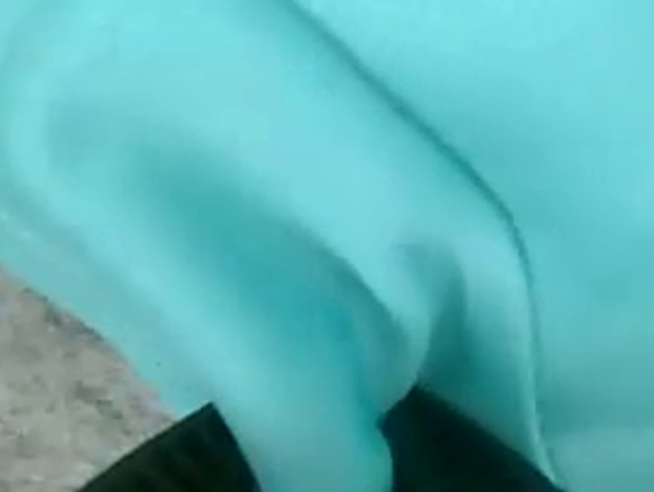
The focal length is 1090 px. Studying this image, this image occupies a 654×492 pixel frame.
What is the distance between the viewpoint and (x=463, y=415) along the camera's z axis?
117 millimetres

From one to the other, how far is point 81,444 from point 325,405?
0.123 ft

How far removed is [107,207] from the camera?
0.107 meters

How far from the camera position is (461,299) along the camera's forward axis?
111 mm

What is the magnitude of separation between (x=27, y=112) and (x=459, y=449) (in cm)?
5.4

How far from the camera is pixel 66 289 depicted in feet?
0.388

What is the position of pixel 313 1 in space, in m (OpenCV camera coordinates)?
(-0.001, -0.022, 0.099)

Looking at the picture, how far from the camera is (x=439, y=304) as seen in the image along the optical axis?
0.111m

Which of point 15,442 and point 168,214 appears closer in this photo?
point 168,214

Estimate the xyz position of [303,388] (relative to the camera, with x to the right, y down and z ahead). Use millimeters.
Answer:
(-2, 14, 111)

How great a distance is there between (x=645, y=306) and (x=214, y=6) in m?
0.051

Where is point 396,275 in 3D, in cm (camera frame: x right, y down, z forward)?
(0.7, 0.3, 10.8)

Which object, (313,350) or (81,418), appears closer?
(313,350)

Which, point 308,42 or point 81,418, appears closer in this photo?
point 308,42

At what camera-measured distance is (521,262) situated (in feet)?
0.356

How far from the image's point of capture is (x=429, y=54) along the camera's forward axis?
0.100m

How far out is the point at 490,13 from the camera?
9.7 cm

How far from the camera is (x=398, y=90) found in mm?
102

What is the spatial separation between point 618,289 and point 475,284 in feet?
0.047
